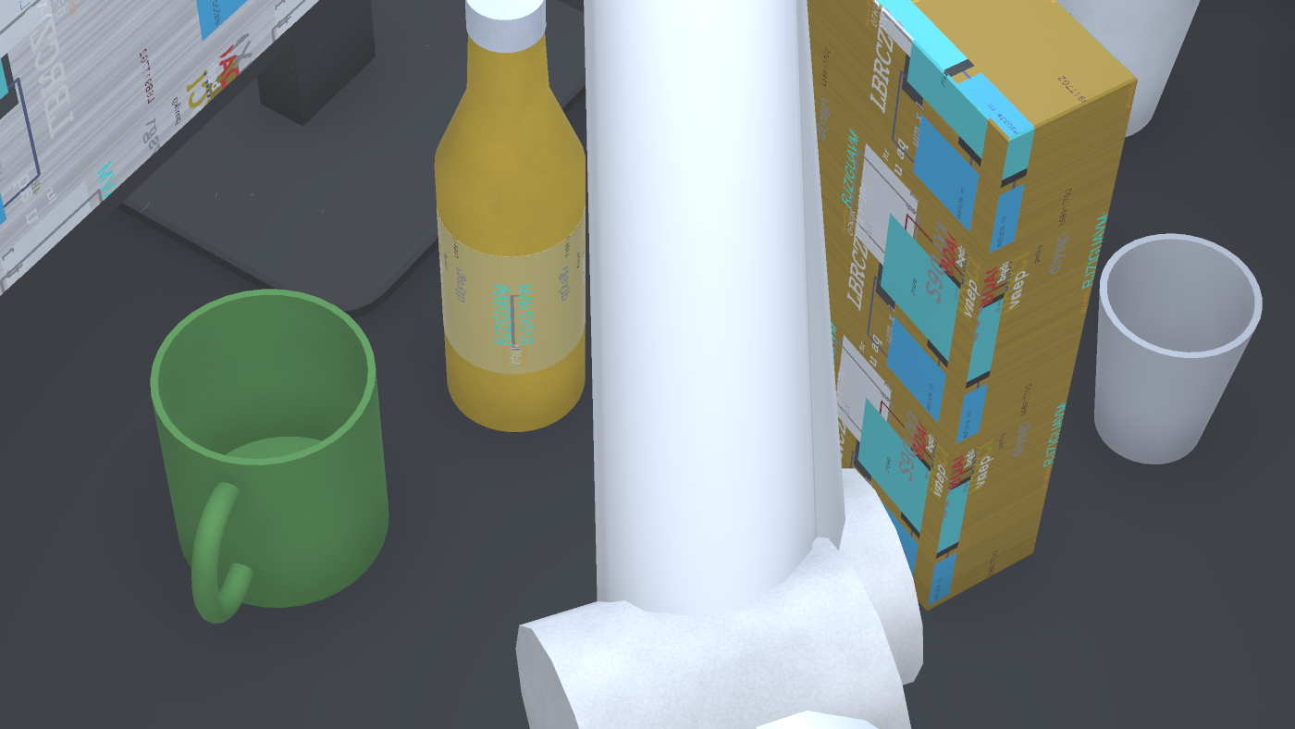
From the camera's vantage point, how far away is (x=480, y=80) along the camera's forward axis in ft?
3.495

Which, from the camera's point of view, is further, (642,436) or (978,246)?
(978,246)

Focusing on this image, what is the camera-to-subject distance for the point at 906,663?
1.010 meters

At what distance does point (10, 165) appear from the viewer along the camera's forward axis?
1097 mm

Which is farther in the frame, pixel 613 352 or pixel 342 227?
pixel 342 227

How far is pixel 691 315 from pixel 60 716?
0.434 meters

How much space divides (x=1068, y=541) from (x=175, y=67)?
42.0 cm

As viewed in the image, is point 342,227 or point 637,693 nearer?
point 637,693

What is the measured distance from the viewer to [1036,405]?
107.9 cm

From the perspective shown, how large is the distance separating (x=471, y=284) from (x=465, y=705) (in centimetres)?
16.9

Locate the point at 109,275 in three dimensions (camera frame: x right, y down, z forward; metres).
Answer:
(-0.240, -0.040, 1.257)

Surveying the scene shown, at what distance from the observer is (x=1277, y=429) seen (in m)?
1.216

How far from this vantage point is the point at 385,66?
132.8cm

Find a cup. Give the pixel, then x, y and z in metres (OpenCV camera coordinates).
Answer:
[1172, 314], at (0.223, -0.021, 1.198)

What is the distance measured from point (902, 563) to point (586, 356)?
27.3cm

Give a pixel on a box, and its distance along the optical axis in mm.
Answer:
(960, 256), 997 mm

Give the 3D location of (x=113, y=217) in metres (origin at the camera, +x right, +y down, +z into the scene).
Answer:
(-0.242, -0.066, 1.279)

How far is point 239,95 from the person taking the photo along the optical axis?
1.314 metres

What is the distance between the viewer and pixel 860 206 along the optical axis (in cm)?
104.9
